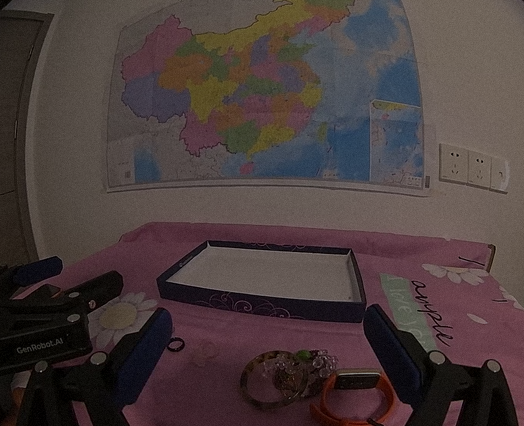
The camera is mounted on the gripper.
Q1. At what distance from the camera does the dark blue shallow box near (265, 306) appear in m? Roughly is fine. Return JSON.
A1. {"estimate_m": 0.28}

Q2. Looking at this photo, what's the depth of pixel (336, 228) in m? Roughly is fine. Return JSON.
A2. {"estimate_m": 0.52}

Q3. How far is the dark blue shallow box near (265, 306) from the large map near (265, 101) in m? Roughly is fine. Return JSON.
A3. {"estimate_m": 0.43}

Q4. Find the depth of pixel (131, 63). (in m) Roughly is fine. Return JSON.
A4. {"estimate_m": 0.56}

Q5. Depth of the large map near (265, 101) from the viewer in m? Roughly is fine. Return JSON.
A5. {"estimate_m": 0.50}

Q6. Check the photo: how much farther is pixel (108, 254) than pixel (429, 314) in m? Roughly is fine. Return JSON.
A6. {"estimate_m": 0.25}

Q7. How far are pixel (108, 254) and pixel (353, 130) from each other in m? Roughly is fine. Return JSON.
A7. {"estimate_m": 0.65}

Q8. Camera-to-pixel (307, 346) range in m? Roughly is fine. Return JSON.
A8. {"estimate_m": 0.22}

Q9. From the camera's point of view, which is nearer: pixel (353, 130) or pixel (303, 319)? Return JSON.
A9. {"estimate": "pixel (303, 319)"}

